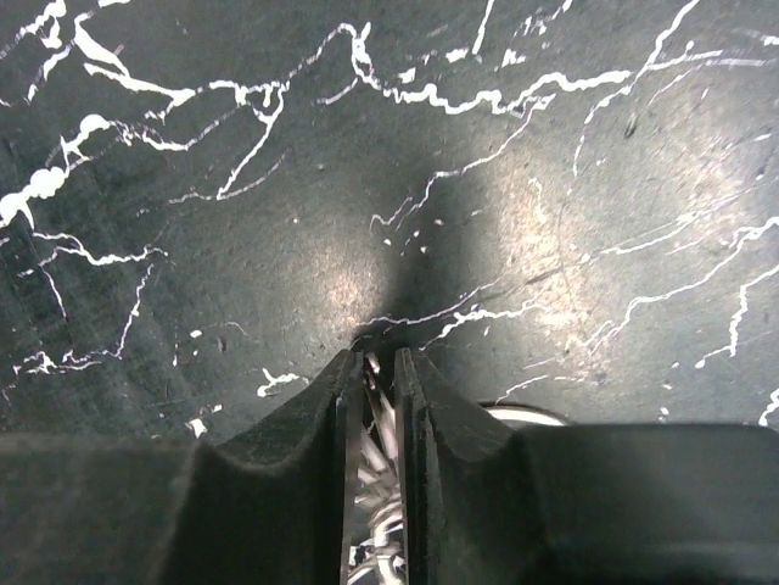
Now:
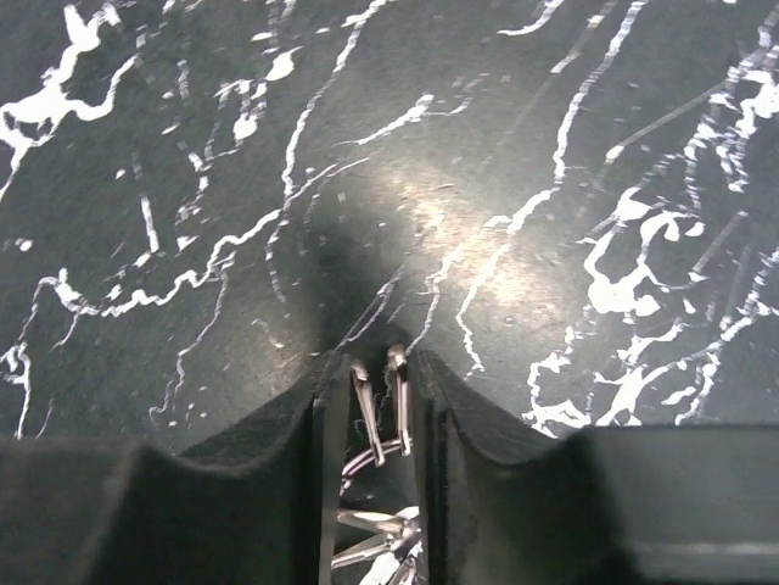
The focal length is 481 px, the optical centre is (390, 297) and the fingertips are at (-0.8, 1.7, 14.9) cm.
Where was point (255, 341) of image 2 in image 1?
[520, 201]
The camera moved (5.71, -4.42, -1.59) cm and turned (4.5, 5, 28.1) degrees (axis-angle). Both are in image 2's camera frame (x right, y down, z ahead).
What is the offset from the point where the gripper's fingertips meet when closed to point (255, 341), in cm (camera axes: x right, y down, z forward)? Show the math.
In image 1: (520, 201)
Lens distortion: small
With the camera's turn undone = (520, 201) rotated by (-4.5, -5, -28.1) degrees = (426, 201)
Parallax in x = 426 - 255 = 171 px
Pixels from centre = 426 - 390 = 36 px
Depth = (focal length · move right - pixels from centre · move ahead) / parallax = (481 · 5.71 - 36 · (-1.59)) / 171 = (2746.51 - (-57.24)) / 171 = 2803.75 / 171 = 16.4 cm
Right of the camera = (x - centre x) · depth / focal length = (255 - 390) · 16.4 / 481 = -4.6 cm
Down from the camera = (y - centre y) · depth / focal length = (341 - 297) · 16.4 / 481 = 1.5 cm
Offset = (right, down, depth) - fingertips = (-4.6, 1.5, 16.4) - (-0.8, 1.7, 14.9) = (-3.8, -0.2, 1.5) cm
Between the fingers? maybe
